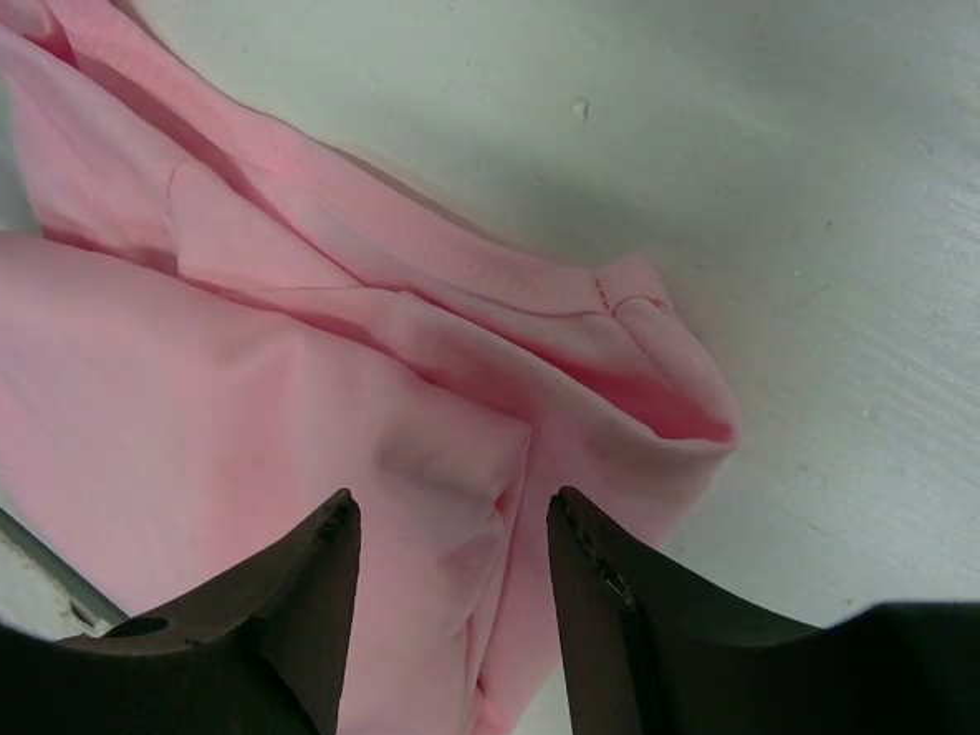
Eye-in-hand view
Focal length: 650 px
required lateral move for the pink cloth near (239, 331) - left
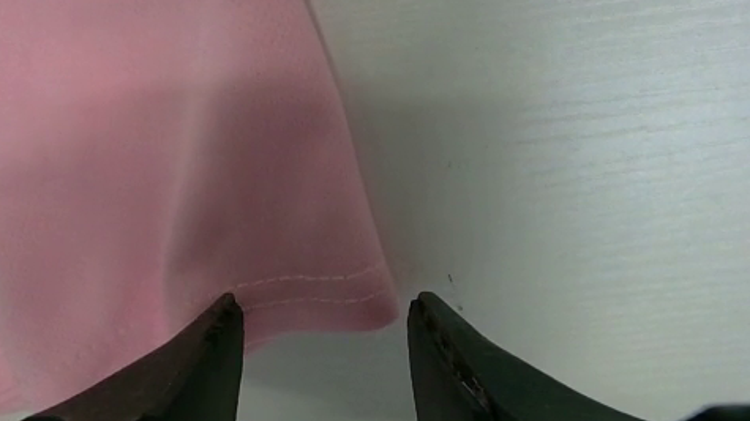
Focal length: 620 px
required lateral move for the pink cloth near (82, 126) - left
